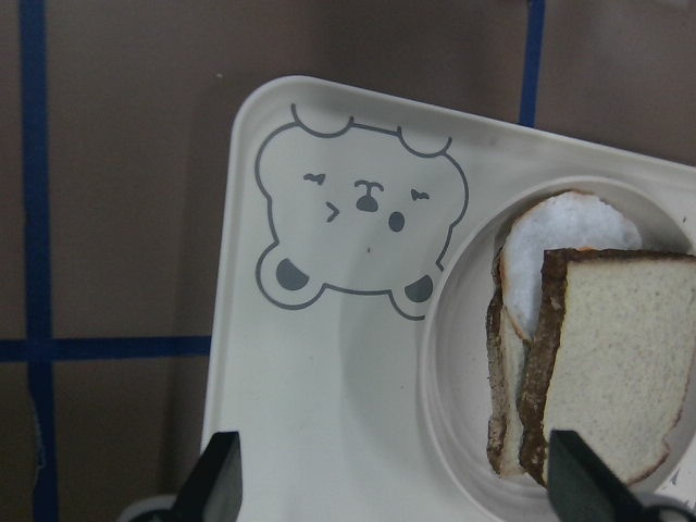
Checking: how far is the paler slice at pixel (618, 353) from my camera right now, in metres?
Its depth is about 0.263 metres.
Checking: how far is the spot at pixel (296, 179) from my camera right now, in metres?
Its depth is about 0.251 metres.
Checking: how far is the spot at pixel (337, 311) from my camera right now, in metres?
Its depth is about 0.261 metres.
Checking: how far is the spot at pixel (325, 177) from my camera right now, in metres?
Its depth is about 0.255 metres.
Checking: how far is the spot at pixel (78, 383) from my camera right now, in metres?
Its depth is about 0.226 metres.
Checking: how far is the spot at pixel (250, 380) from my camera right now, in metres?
Its depth is about 0.249 metres.
